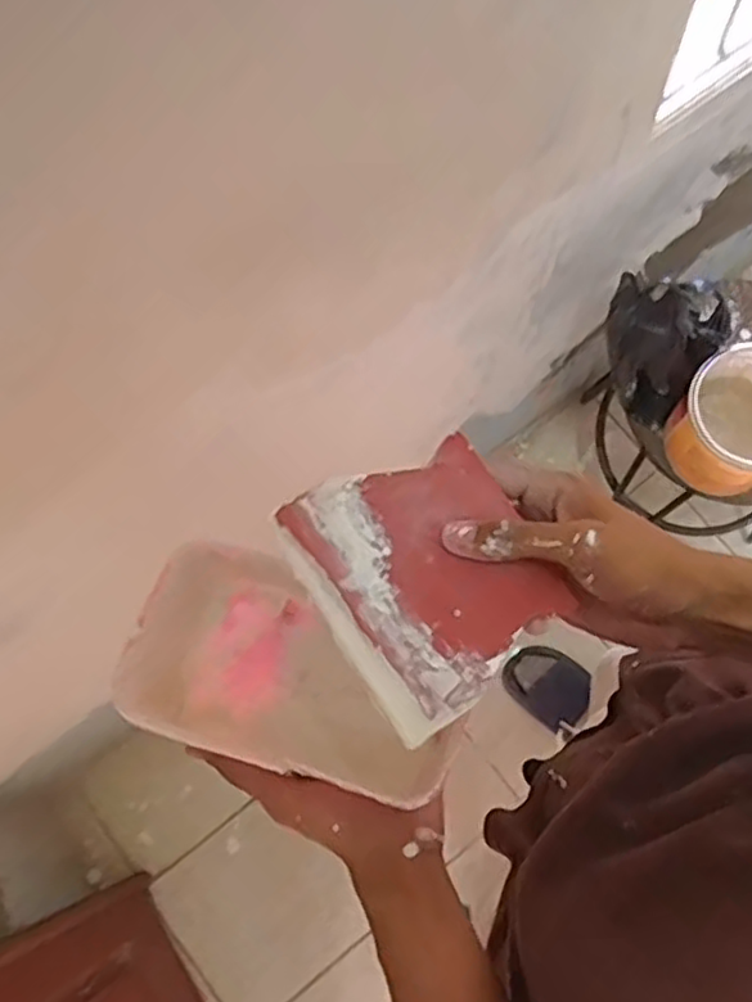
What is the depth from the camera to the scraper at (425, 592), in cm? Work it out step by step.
Edges: (323, 484), (472, 707)
Real size across the view ≈ 12.8 cm
Size in pixels = √((472 - 323)² + (707 - 484)²) = 268 px
Focal length ≈ 820 px
Depth = focal length × real size / size in pixels = 820 × 12.8 / 268 = 39.2 cm
